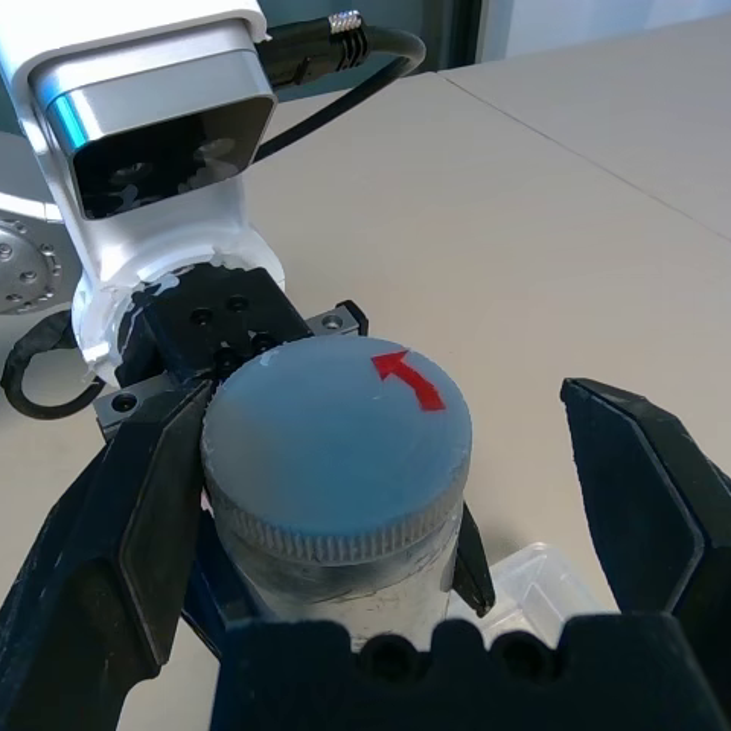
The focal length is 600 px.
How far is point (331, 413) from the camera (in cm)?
11.6
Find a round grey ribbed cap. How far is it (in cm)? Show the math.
Position in the image: (337, 448)
Edges: (202, 433), (468, 466)
Size in pixels = sqrt((468 - 202)**2 + (466 - 433)**2) = 268 px
True size ~ 4.9 cm
Distance = focal length * true size / size in pixels = 600 * 4.9 / 268 = 11.0 cm
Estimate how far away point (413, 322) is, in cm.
43.4
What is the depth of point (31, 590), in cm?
6.9
